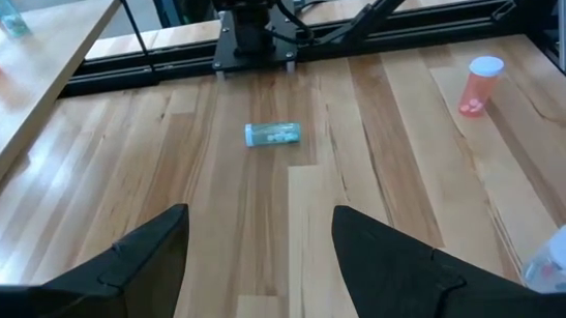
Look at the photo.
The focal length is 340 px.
Could you estimate how far the small pink-bodied bottle near (486, 66) is from the camera in cm? Number only.
Answer:
33.1
the small pink-bodied bottle near (486, 66), width
Give it in cm. Number only.
Answer:
2.7
How far does the small pink-bodied bottle near (486, 66) extend at its longest in cm? Number only.
Answer:
6.5
